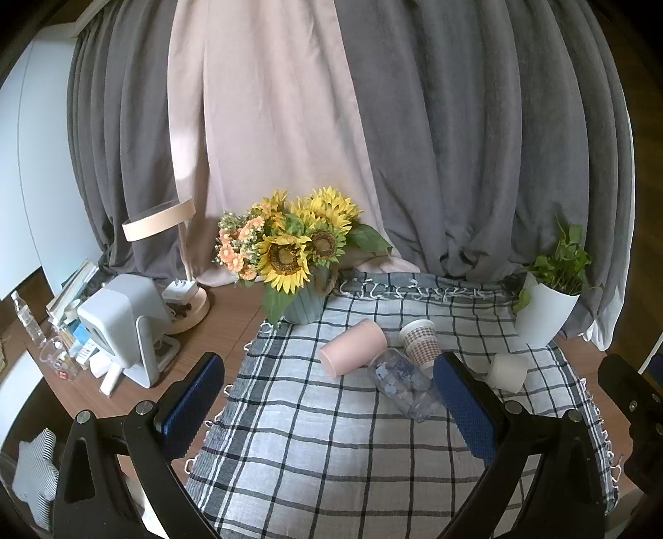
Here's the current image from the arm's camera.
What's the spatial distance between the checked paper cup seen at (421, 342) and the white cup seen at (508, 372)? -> 17.1 cm.
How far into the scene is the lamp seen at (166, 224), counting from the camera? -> 41.3 cm.
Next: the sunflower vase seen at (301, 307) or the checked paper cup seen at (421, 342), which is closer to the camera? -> The checked paper cup.
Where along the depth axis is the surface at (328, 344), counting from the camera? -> 41.9 cm.
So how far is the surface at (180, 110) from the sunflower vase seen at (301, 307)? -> 57.7 cm.
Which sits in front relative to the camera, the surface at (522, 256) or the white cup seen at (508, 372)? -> The white cup seen at (508, 372).
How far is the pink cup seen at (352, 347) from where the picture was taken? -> 41.0 cm.
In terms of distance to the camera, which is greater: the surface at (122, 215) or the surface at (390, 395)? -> The surface at (122, 215).
